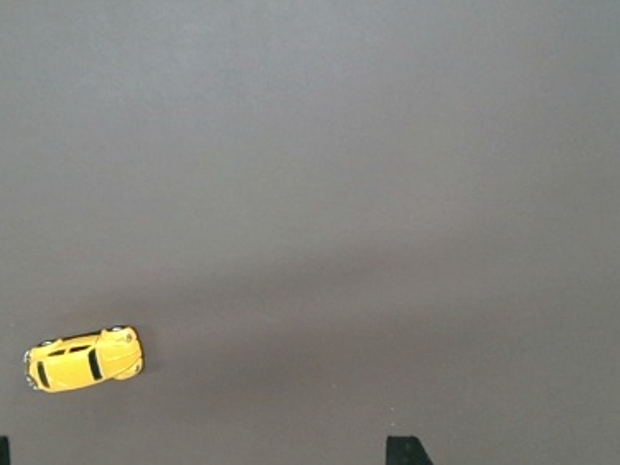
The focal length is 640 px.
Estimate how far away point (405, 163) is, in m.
0.581
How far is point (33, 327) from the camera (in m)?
0.609
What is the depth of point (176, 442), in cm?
62.3
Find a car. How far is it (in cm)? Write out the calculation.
Position in the image: (84, 360)
Edge pixels: (26, 373), (142, 348)
Size in the image = √((142 − 26)² + (373 − 348)²) = 119 px
Real size ≈ 11.0 cm
Distance = focal length × real size ÷ size in the image = 640 × 11.0 ÷ 119 = 59.2 cm
